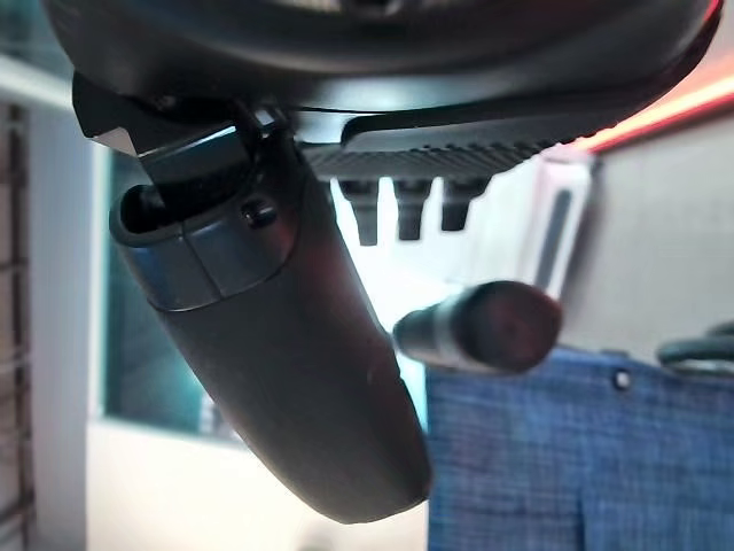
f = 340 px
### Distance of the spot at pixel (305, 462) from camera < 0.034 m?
No.

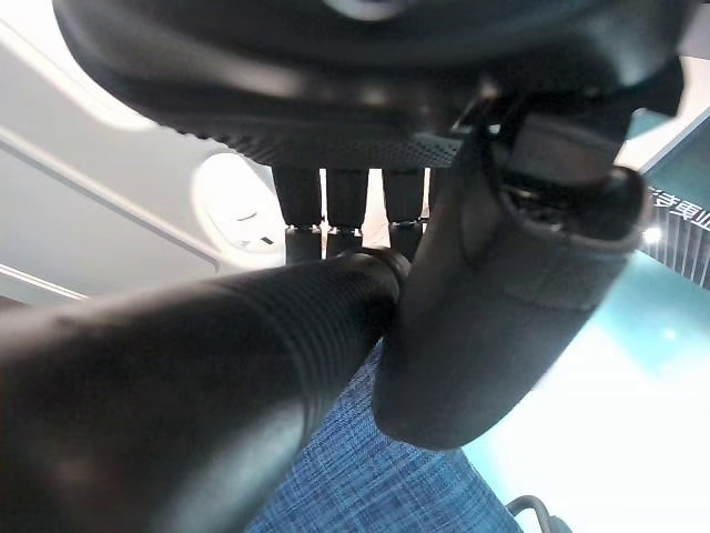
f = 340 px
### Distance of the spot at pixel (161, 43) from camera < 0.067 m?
Yes.

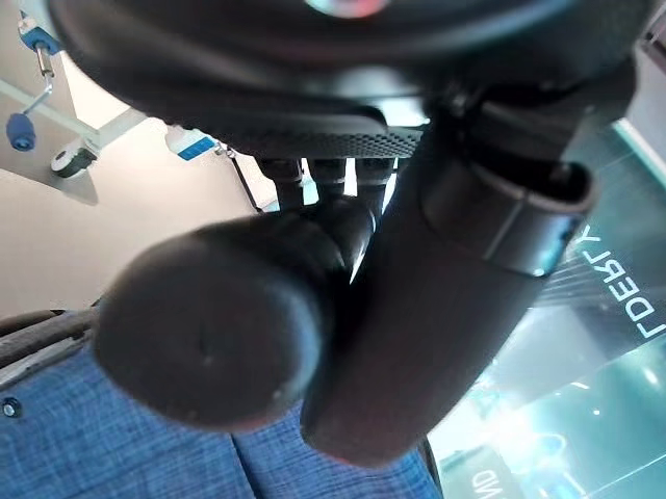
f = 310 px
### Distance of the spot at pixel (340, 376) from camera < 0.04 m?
No.

